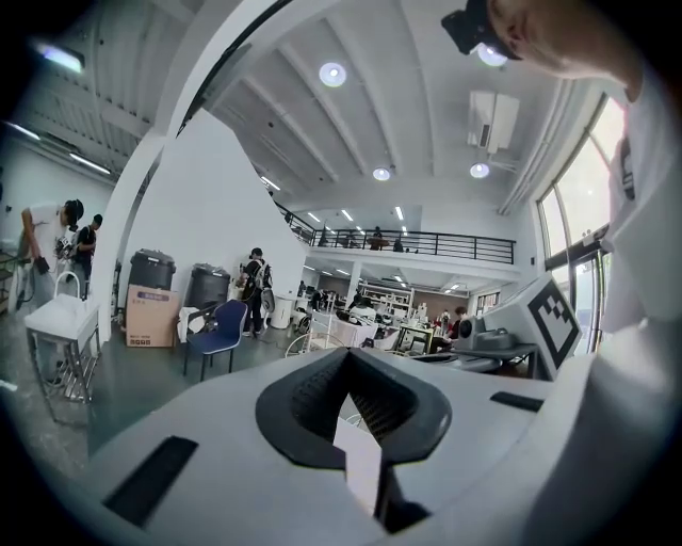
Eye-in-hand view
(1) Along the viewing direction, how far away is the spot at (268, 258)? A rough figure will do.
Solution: 3.38 m.
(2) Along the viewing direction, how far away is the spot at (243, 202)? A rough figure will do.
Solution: 2.65 m.
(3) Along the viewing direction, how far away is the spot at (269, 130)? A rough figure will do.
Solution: 4.17 m.
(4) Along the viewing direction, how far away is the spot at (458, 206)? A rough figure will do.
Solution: 4.61 m.
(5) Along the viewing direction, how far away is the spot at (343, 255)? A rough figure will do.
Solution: 5.94 m.
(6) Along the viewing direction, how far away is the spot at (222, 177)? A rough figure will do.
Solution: 2.17 m.
